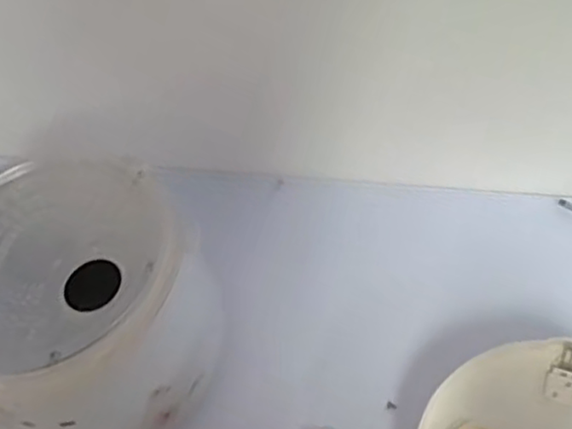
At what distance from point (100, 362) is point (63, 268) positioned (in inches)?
3.10

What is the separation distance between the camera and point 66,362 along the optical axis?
0.456 m

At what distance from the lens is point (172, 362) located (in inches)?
20.83

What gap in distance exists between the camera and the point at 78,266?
0.496 m

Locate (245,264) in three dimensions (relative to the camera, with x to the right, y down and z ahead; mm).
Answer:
(-43, 55, 733)

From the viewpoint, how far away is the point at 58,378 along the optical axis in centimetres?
46.1

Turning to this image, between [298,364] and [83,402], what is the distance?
11.89 inches

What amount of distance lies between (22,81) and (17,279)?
586 mm

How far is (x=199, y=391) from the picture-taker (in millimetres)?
586

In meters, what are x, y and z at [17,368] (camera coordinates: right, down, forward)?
(-0.177, 0.101, 0.451)

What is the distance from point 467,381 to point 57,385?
314 millimetres

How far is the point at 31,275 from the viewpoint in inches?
19.54

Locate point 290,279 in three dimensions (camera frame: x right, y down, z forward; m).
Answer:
(0.005, 0.072, 0.749)

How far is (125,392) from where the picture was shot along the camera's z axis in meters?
0.509

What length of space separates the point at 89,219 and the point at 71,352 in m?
0.109

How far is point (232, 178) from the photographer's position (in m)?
0.721

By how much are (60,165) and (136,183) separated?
0.075 meters

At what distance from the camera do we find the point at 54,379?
0.462m
